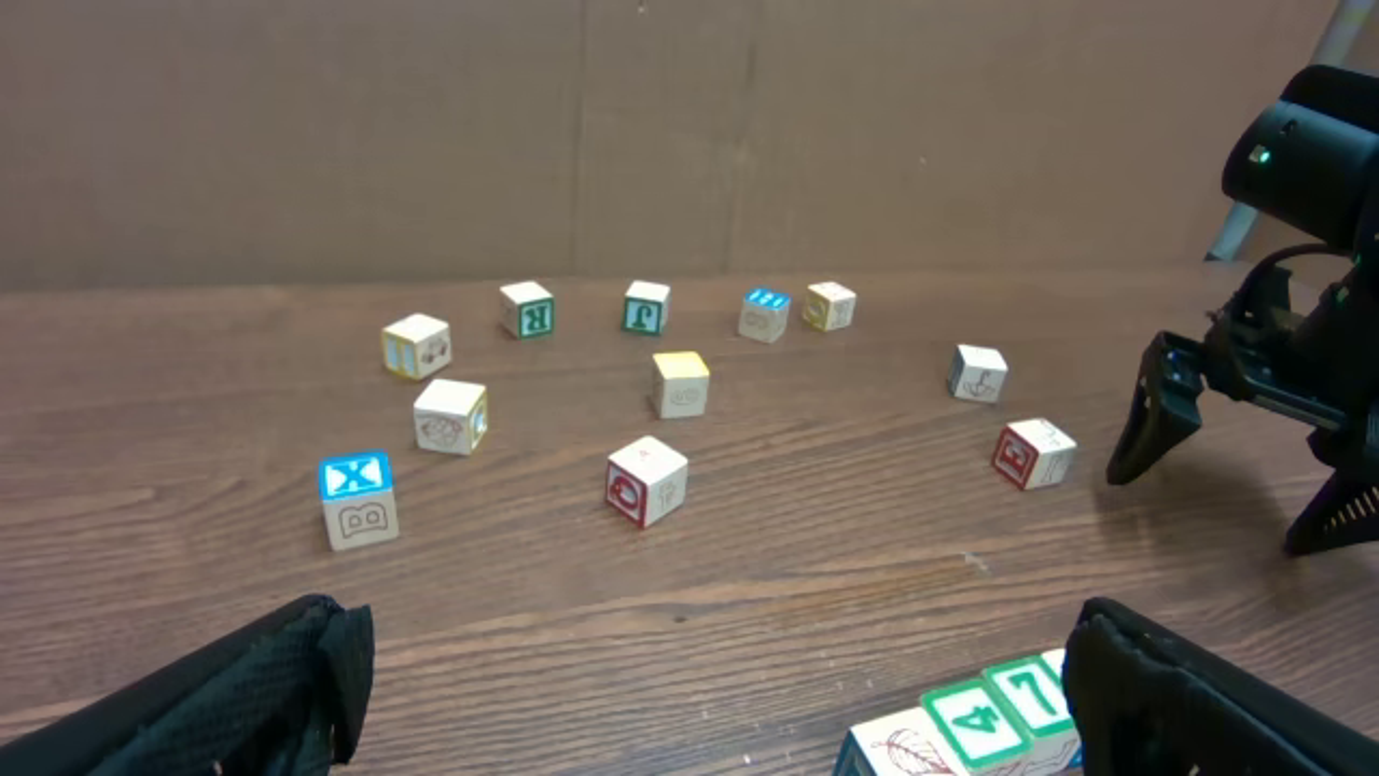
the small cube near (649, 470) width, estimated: 1.7 in
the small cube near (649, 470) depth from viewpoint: 13.8 in
